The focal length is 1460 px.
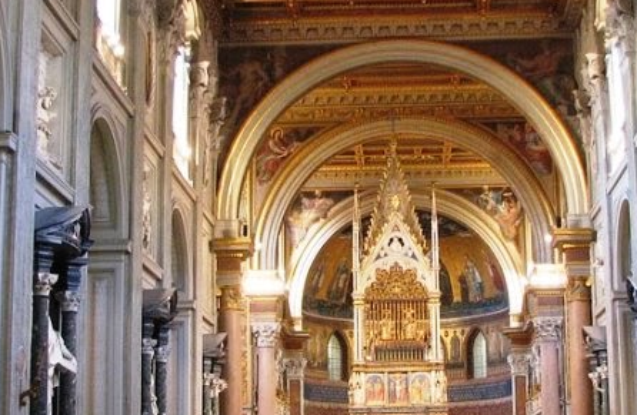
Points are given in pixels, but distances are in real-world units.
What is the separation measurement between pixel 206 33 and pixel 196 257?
4.98m

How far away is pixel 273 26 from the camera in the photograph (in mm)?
32863

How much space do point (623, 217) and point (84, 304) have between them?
11579 mm

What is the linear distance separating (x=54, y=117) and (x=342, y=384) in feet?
110

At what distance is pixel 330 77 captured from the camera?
3289 centimetres

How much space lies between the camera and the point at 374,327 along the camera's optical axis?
48.0 m

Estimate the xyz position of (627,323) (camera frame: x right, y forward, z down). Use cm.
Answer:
(599, 2819, 224)

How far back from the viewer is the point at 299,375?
4778 centimetres

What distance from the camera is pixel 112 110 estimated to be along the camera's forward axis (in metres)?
21.7

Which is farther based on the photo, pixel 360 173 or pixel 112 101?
pixel 360 173

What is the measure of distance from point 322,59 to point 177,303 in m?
7.64

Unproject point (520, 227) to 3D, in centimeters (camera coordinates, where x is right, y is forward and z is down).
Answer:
(640, 4604, 63)

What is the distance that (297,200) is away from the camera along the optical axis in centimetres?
4665

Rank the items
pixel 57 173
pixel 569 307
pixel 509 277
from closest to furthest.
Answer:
pixel 57 173, pixel 569 307, pixel 509 277

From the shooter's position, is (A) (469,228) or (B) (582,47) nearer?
(B) (582,47)

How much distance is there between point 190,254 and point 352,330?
23.6m

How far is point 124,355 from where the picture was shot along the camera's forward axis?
73.3 ft

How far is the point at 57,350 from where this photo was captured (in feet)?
60.0

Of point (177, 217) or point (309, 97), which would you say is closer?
point (177, 217)

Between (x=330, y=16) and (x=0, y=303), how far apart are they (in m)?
17.7

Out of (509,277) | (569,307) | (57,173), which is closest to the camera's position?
(57,173)

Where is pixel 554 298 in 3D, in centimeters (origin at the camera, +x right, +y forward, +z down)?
(618, 3804, 239)

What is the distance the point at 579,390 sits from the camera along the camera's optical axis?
1280 inches
